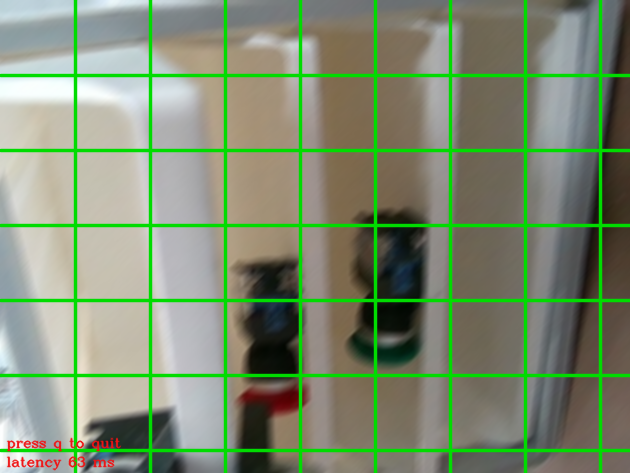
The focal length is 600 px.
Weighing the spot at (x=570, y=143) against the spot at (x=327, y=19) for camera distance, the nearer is the spot at (x=327, y=19).
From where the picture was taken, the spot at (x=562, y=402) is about 36.4 centimetres away.
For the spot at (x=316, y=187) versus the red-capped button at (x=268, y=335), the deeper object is the red-capped button at (x=268, y=335).
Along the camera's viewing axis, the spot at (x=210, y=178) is 11.3 centimetres out.
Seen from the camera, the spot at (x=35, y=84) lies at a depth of 13.5 centimetres.
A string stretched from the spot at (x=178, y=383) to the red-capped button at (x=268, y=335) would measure 18.5 centimetres.
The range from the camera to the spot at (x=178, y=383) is 12.1 centimetres.
